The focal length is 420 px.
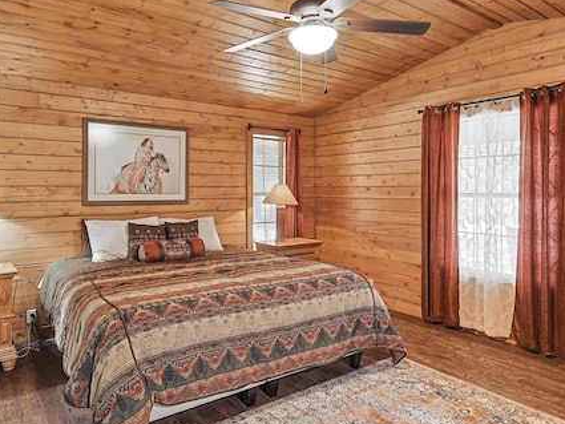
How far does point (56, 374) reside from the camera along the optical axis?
10.2 feet

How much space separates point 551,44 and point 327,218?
298 centimetres

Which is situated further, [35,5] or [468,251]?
[468,251]

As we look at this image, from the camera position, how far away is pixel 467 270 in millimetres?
4195

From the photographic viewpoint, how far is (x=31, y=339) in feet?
11.9

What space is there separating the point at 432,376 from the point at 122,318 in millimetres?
2224

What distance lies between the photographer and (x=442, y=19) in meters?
3.55

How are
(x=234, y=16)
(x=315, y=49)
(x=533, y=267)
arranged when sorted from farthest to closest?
(x=533, y=267), (x=234, y=16), (x=315, y=49)

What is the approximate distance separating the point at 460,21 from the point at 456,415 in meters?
3.03

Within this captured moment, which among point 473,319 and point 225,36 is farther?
point 473,319

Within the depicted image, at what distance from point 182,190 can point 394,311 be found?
2683mm

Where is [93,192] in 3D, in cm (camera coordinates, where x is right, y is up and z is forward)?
(-184, 20, 398)

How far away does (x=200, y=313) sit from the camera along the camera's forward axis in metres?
2.46

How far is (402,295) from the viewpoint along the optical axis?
4.79m

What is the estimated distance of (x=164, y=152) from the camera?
4.39m

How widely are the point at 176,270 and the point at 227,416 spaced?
3.55ft

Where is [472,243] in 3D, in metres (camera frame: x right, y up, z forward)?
(1.76, -0.29, 4.14)

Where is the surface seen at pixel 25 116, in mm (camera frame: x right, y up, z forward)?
(-2275, 847, 3538)

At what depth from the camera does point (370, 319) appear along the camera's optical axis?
10.5 feet

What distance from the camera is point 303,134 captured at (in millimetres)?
5603

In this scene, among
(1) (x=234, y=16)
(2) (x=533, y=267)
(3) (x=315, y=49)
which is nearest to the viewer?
(3) (x=315, y=49)

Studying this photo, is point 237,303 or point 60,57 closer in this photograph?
point 237,303

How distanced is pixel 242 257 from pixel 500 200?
2331 mm
